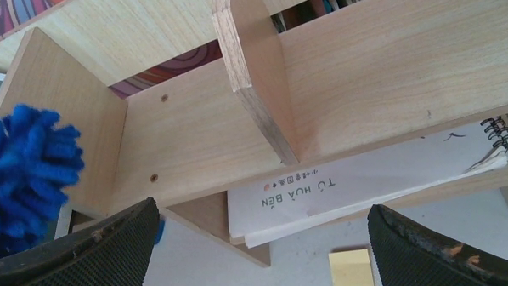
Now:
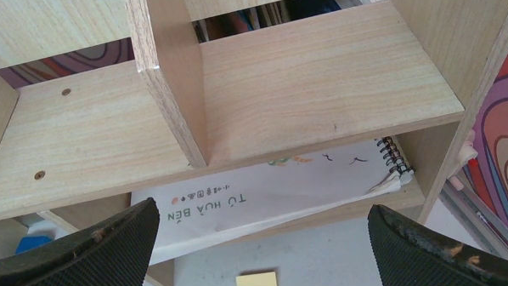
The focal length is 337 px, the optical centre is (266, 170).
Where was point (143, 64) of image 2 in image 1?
[237, 84]
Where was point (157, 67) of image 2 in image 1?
[250, 85]
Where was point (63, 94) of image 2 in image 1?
[162, 100]
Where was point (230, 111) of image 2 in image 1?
[316, 104]
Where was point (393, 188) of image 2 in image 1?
[498, 165]
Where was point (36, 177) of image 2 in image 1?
[152, 179]
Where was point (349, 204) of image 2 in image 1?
[446, 184]
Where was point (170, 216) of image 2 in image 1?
[264, 202]
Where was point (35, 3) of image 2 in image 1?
[133, 25]
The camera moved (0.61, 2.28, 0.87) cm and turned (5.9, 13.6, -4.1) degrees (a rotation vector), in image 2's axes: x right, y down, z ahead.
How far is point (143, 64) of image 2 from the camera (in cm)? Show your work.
Same point in image 1: (237, 84)
Lens distortion: small
With the camera's turn undone = (237, 84) rotated by (-5.9, -13.6, 4.1) degrees = (160, 112)
Disparity in y = 112 - 64 = 48 px
Pixels from centre = 112 - 170 = -58 px
Depth = (focal length * move down - pixels from centre * move ahead) / disparity = (337 * 2.28 - (-58) * 0.87) / 48 = (768.36 - (-50.46)) / 48 = 818.82 / 48 = 17.1 cm
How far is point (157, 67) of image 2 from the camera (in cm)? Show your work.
Same point in image 1: (250, 85)
Lens distortion: small
With the camera's turn undone = (250, 85) rotated by (-5.9, -13.6, 4.1) degrees = (174, 115)
Disparity in y = 115 - 67 = 48 px
Pixels from centre = 115 - 170 = -55 px
Depth = (focal length * move down - pixels from centre * move ahead) / disparity = (337 * 2.28 - (-55) * 0.87) / 48 = (768.36 - (-47.85)) / 48 = 816.21 / 48 = 17.0 cm
